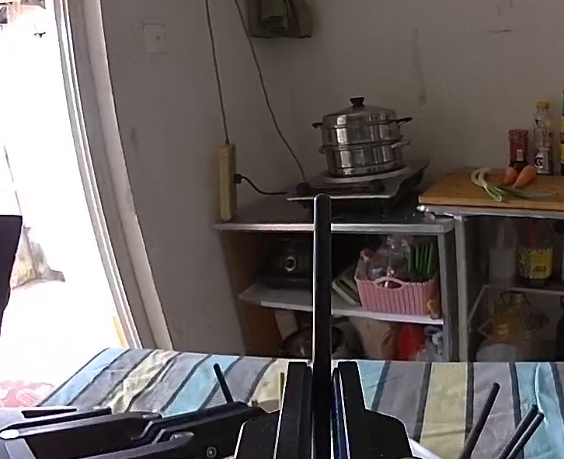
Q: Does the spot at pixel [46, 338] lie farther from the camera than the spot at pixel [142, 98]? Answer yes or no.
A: Yes
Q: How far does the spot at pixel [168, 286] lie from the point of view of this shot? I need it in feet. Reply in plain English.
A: Looking through the camera, the spot at pixel [168, 286] is about 4.5 ft away.
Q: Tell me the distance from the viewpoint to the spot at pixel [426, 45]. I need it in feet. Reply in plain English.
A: The image puts the spot at pixel [426, 45] at a depth of 4.7 ft.
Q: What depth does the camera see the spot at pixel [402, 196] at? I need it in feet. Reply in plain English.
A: The spot at pixel [402, 196] has a depth from the camera of 4.2 ft.
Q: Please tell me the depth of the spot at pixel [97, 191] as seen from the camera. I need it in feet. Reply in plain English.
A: The distance between the lens and the spot at pixel [97, 191] is 4.1 ft.
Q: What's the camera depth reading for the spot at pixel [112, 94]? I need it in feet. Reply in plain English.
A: The image puts the spot at pixel [112, 94] at a depth of 3.9 ft.
